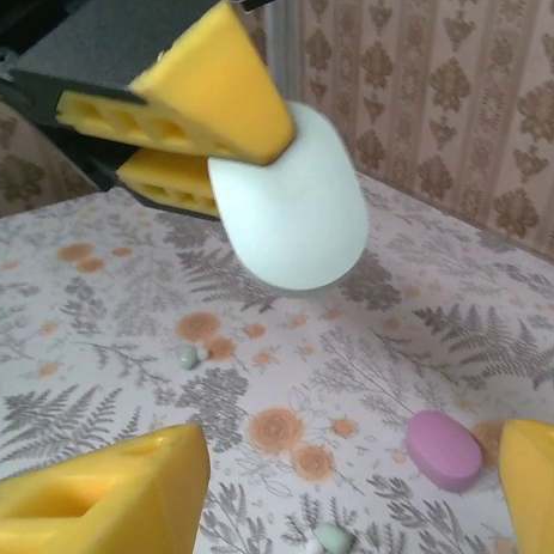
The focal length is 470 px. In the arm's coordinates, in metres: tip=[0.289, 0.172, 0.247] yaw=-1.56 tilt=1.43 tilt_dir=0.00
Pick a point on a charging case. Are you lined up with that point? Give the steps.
Charging case: pixel (443, 450)
Where the gripper would land if it went straight down: below the image
Offset right in the image ~ 0.077 m
Offset up in the image ~ 0.145 m
Image right, in the arm's axes = (cos(yaw), sin(yaw)) = (cos(-1.56), sin(-1.56)) = (0.011, -1.000)
Image up, in the arm's axes = (-sin(yaw), cos(yaw)) = (1.000, 0.011)
Move = offset right * image right + offset up * image up = 0.077 * (0.011, -1.000) + 0.145 * (1.000, 0.011) = (0.146, -0.075) m
Target = tip + move = (0.289, 0.172) + (0.146, -0.075) = (0.435, 0.097) m
Distance to move = sqrt(0.146**2 + (-0.075)**2) = 0.164 m
Lined up (within 0.02 m)? 0.164 >= 0.02, so no
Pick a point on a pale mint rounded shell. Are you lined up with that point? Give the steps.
Pale mint rounded shell: pixel (291, 208)
Where the gripper would land if it went straight down: below the image
Offset right in the image ~ -0.017 m
Offset up in the image ~ 0.058 m
Image right, in the arm's axes = (cos(yaw), sin(yaw)) = (cos(-1.56), sin(-1.56)) = (0.011, -1.000)
Image up, in the arm's axes = (-sin(yaw), cos(yaw)) = (1.000, 0.011)
Move = offset right * image right + offset up * image up = -0.017 * (0.011, -1.000) + 0.058 * (1.000, 0.011) = (0.058, 0.018) m
Target = tip + move = (0.289, 0.172) + (0.058, 0.018) = (0.347, 0.190) m
Distance to move = sqrt(0.058**2 + 0.018**2) = 0.061 m
Lined up (within 0.02 m)? 0.061 >= 0.02, so no
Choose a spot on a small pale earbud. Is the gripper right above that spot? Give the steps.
Small pale earbud: pixel (190, 357)
Where the gripper would land if it went straight down: below the image
Offset right in the image ~ -0.126 m
Offset up in the image ~ 0.242 m
Image right, in the arm's axes = (cos(yaw), sin(yaw)) = (cos(-1.56), sin(-1.56)) = (0.011, -1.000)
Image up, in the arm's axes = (-sin(yaw), cos(yaw)) = (1.000, 0.011)
Move = offset right * image right + offset up * image up = -0.126 * (0.011, -1.000) + 0.242 * (1.000, 0.011) = (0.241, 0.129) m
Target = tip + move = (0.289, 0.172) + (0.241, 0.129) = (0.530, 0.301) m
Distance to move = sqrt(0.241**2 + 0.129**2) = 0.273 m
Lined up (within 0.02 m)? 0.273 >= 0.02, so no
